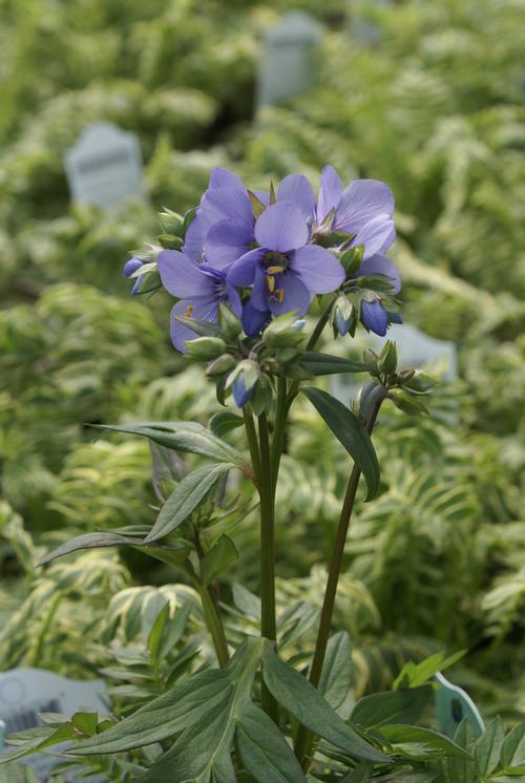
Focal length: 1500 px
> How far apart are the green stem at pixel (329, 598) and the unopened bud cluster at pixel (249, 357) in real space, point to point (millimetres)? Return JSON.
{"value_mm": 68}
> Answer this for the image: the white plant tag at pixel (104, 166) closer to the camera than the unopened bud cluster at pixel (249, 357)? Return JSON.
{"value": false}
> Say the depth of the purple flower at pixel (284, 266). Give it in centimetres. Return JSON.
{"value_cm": 32.5}
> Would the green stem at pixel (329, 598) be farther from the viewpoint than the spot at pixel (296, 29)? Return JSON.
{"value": false}
